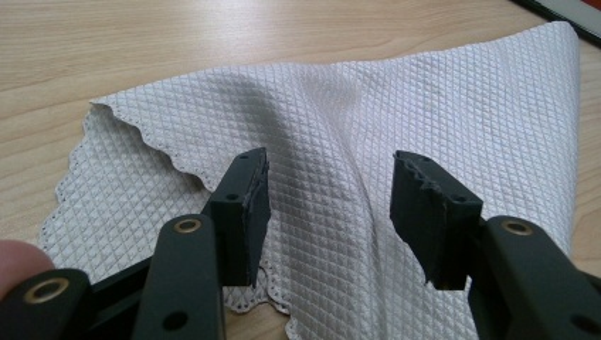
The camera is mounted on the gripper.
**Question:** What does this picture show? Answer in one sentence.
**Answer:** Two black gripper jaws are held open over a crumpled, light grey textured cloth with a scalloped edge on a wood-grain table, with a fingertip showing at the left edge.

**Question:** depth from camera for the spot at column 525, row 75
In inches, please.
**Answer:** About 6.0 inches.

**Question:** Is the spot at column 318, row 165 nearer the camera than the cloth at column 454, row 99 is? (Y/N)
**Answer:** Y.

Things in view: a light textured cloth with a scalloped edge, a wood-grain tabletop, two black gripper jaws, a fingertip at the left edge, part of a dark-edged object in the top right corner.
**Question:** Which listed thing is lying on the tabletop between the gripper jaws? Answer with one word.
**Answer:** Cloth

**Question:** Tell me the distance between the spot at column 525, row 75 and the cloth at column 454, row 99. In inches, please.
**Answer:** About 1.7 inches.

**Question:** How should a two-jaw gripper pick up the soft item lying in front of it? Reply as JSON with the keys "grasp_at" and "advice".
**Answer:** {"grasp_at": "the raised fold near the middle", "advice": "close the jaws on the fold from both sides, then lift slowly"}

